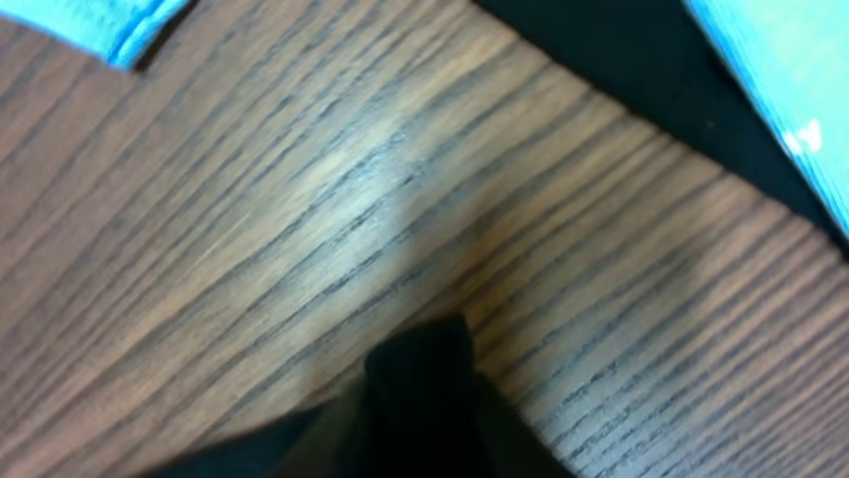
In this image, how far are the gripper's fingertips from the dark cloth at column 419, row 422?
Around 0.013 m, I'd say.

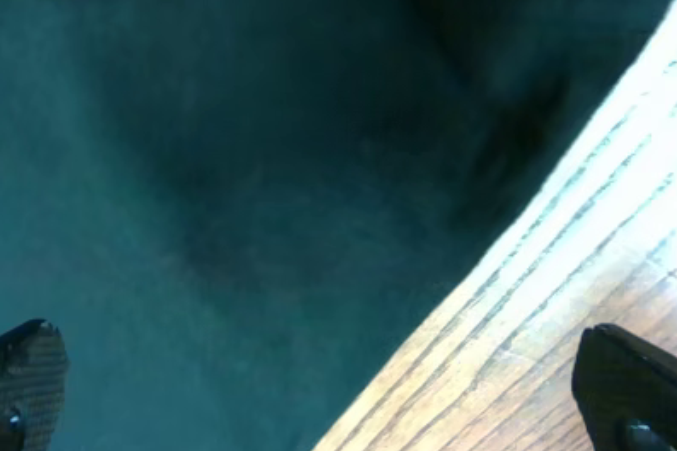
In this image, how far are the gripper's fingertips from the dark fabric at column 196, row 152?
Around 0.061 m, I'd say.

